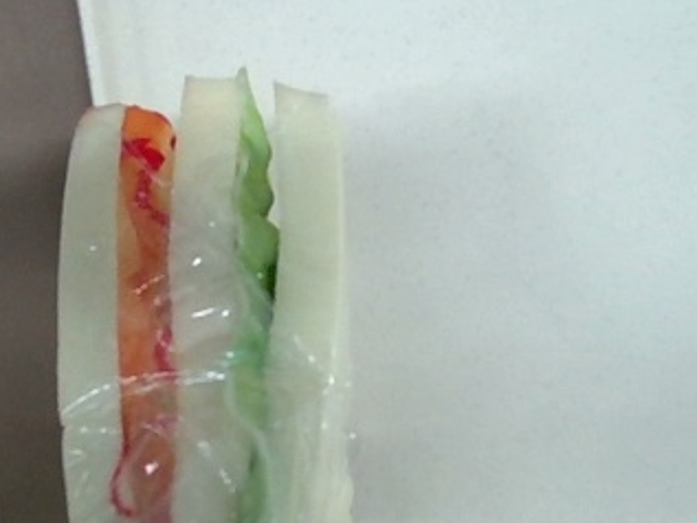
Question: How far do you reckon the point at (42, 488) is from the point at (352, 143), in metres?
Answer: Roughly 0.139 metres.

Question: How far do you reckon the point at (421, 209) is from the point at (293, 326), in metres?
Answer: Roughly 0.122 metres.

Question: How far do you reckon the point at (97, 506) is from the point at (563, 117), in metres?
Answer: Roughly 0.170 metres.

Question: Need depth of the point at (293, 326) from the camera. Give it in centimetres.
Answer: Roughly 12.2 centimetres.

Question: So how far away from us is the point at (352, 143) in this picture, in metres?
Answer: Roughly 0.234 metres.

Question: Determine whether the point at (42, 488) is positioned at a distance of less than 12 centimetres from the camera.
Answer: No.

